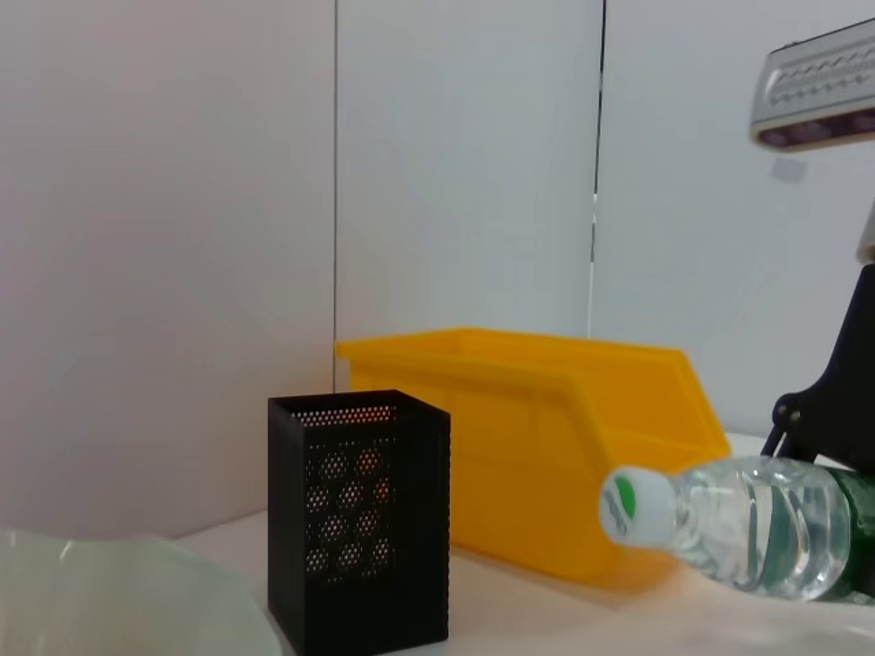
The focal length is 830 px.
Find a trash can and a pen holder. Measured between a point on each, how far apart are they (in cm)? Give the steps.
Trash can: pixel (547, 465), depth ≈ 44.9 cm
Pen holder: pixel (358, 533), depth ≈ 36.9 cm
Difference across the image ≈ 9.6 cm
Depth difference = 44.9 - 36.9 = 8.0 cm
Straight-line distance = √(difference across the image² + depth difference²) = √(9.6² + 8.0²) = 12.5 cm
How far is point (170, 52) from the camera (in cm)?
48.4
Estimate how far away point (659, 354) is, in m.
0.53
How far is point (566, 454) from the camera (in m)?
0.44
